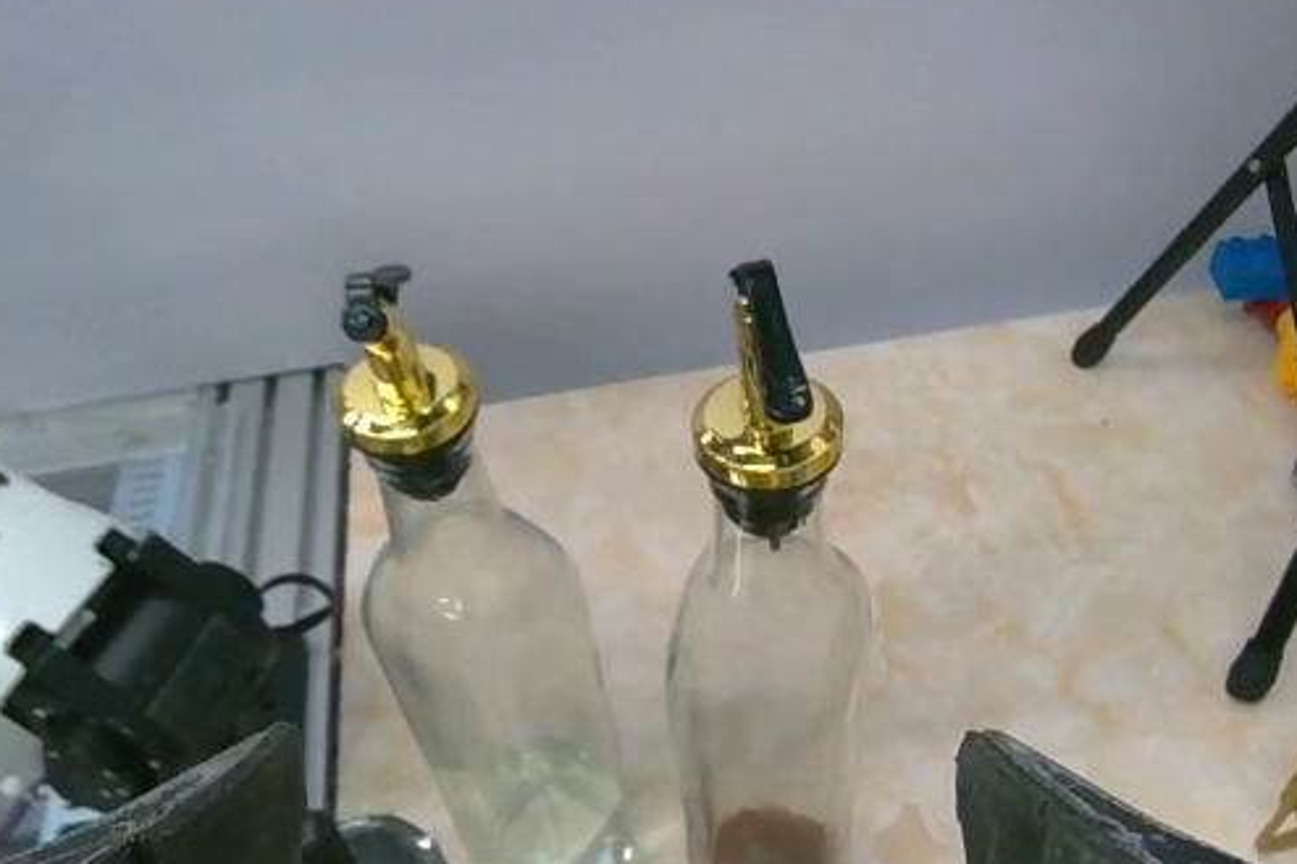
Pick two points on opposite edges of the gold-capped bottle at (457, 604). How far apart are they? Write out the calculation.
Actual size ≈ 6.2 cm
Edges: (373, 642), (567, 556)
Apparent size = √((567 − 373)² + (642 − 556)²) = 212 px
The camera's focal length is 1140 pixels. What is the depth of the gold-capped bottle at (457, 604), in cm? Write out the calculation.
Depth = focal length × actual size / apparent size = 1140 × 6.2 / 212 = 33.3 cm
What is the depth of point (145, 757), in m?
0.388
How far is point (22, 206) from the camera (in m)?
0.597
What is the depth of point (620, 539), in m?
0.594
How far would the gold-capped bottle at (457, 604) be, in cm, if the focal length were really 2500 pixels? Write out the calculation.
Depth = focal length × actual size / apparent size = 2500 × 6.2 / 212 = 73.1 cm
